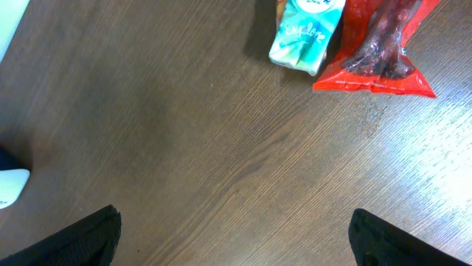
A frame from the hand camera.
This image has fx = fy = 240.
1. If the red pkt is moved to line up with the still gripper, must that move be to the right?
no
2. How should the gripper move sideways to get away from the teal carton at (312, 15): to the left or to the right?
left
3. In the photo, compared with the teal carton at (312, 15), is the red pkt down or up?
down
